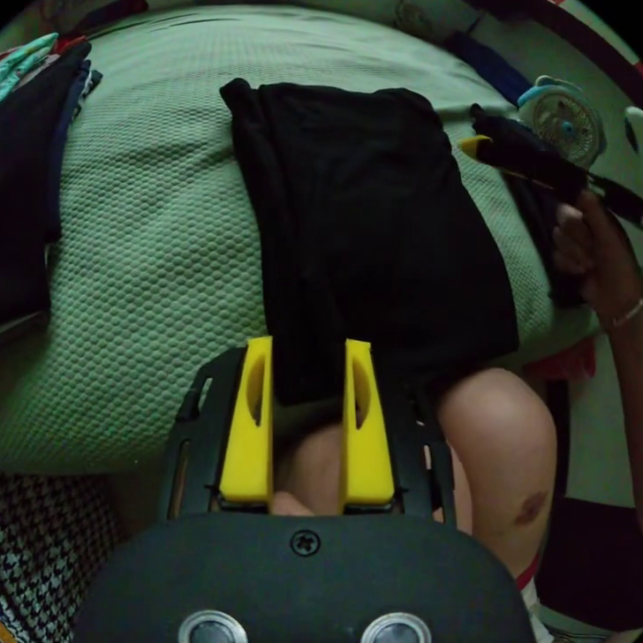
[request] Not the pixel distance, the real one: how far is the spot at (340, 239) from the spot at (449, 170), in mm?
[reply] 306 mm
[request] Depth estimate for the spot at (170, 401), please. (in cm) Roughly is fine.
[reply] 24 cm
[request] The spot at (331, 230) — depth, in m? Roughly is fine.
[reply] 0.30 m
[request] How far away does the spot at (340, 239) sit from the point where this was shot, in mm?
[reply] 301 mm
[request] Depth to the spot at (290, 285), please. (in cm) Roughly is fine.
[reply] 28 cm
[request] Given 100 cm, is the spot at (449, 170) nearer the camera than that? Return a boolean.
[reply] True
